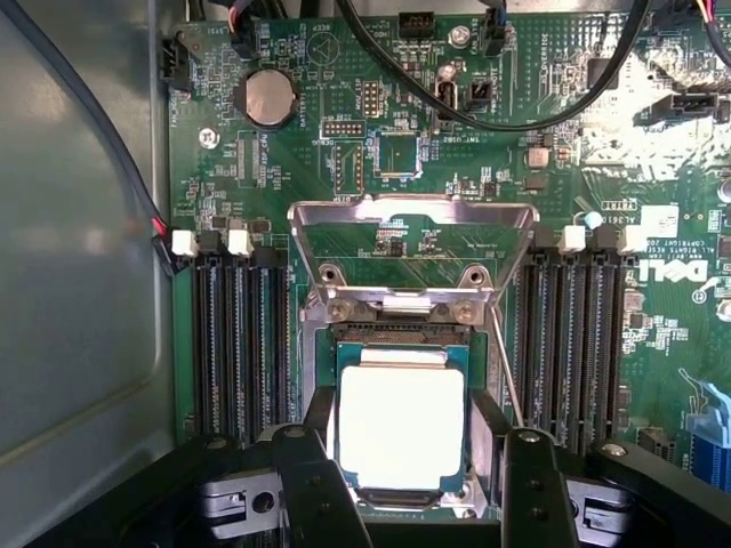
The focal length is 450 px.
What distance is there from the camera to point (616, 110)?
0.164 meters

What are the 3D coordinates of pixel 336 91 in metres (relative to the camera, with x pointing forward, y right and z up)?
(0.170, -0.011, 0.071)

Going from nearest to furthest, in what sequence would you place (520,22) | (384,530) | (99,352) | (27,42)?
(384,530) < (27,42) < (99,352) < (520,22)

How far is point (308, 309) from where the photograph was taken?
0.568 feet

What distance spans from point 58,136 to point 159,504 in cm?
10.1

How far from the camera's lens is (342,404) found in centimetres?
14.5

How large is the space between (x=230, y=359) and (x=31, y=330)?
0.242 ft

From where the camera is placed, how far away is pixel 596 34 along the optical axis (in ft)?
0.532

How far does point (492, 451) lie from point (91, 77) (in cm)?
15.7

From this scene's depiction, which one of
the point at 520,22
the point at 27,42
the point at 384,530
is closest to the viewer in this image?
the point at 384,530

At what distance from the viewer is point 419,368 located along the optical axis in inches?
5.74

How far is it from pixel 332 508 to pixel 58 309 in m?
0.096

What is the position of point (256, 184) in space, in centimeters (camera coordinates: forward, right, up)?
(17.4, -4.2, 3.7)

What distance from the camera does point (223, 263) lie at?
165 mm

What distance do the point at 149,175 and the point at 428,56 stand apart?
0.114 m

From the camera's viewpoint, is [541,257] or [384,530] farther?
[541,257]

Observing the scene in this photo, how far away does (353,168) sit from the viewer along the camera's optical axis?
0.563ft

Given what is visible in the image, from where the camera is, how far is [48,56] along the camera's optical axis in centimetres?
11.7

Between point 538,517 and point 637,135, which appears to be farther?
point 637,135

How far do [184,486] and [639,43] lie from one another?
199 mm

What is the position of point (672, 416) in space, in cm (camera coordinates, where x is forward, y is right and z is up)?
(17.1, 11.8, -5.3)

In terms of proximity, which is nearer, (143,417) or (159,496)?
(159,496)

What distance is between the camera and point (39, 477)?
0.117 m
